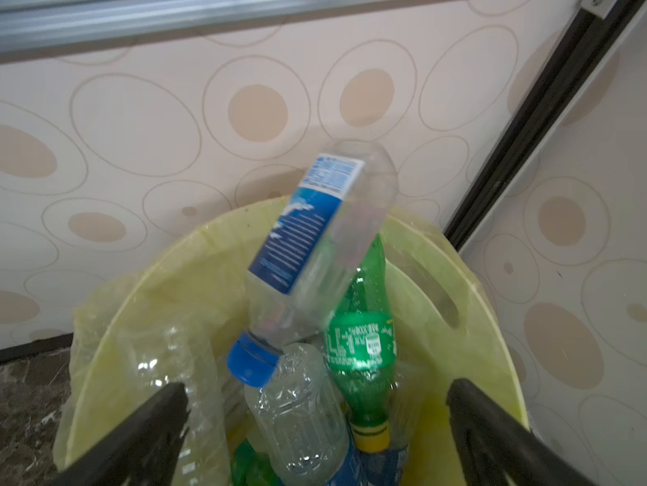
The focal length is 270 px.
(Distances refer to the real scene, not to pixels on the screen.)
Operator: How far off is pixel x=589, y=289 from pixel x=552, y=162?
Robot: About 14.7cm.
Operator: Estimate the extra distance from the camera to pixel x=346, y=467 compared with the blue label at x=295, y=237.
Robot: Something like 3.4cm.
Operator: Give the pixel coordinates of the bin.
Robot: x=488, y=336
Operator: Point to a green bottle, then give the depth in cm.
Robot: x=362, y=344, 20.4cm
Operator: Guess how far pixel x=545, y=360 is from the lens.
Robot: I'd estimate 40.1cm.
